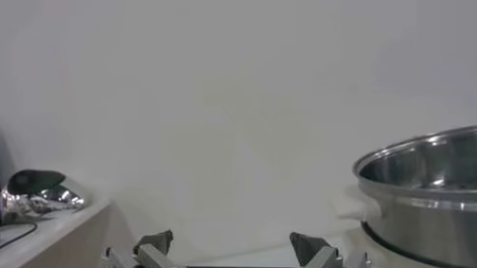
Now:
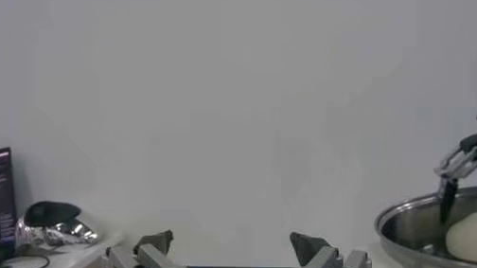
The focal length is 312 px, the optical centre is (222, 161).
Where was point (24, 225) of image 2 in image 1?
[8, 195]
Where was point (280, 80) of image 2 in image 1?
[260, 35]
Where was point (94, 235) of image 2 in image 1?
[81, 200]
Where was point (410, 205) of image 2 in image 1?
[387, 151]
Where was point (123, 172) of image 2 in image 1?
[106, 137]
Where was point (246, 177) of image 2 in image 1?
[230, 136]
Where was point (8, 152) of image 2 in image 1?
out of view
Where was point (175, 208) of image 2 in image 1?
[161, 171]
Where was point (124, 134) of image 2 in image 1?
[104, 98]
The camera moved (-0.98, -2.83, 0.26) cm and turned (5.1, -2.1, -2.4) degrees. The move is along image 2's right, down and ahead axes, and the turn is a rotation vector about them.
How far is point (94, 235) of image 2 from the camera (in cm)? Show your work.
Match in image 1: (81, 200)
Lens distortion: small
With the camera's turn undone = (81, 200) rotated by (-5.1, 2.1, 2.4) degrees = (91, 222)
Disparity in y = 222 - 235 = -13 px
Pixels from centre = 222 - 161 = 61 px
Depth = (focal length * move down - pixels from centre * move ahead) / disparity = (312 * (-2.83) - 61 * 0.26) / (-13) = (-882.96 - 15.86) / (-13) = -898.82 / (-13) = 69.1 cm
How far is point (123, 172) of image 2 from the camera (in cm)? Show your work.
Match in image 1: (106, 137)
Lens distortion: small
With the camera's turn undone = (106, 137) rotated by (-5.1, 2.1, 2.4) degrees = (120, 160)
Disparity in y = 160 - 172 = -12 px
Pixels from centre = 160 - 161 = -1 px
Depth = (focal length * move down - pixels from centre * move ahead) / disparity = (312 * (-2.83) - (-1) * 0.26) / (-12) = (-882.96 - (-0.26)) / (-12) = -882.7 / (-12) = 73.6 cm
